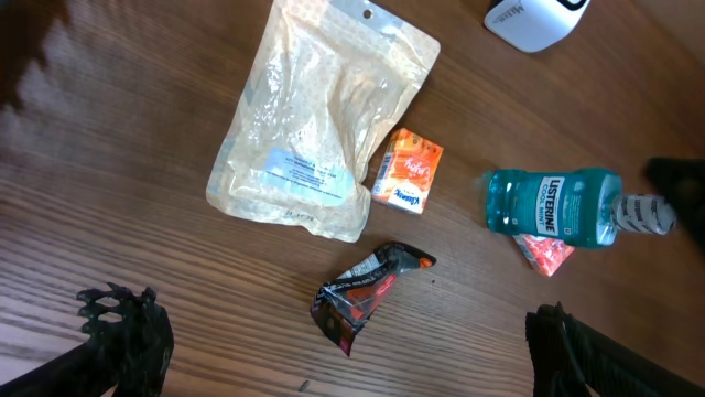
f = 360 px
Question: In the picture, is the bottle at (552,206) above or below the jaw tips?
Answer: above

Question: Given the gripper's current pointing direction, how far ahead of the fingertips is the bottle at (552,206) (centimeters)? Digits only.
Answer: 23.9

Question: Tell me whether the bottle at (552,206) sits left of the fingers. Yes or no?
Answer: no

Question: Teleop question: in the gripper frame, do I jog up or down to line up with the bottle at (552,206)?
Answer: down

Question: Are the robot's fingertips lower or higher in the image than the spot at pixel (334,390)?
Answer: higher

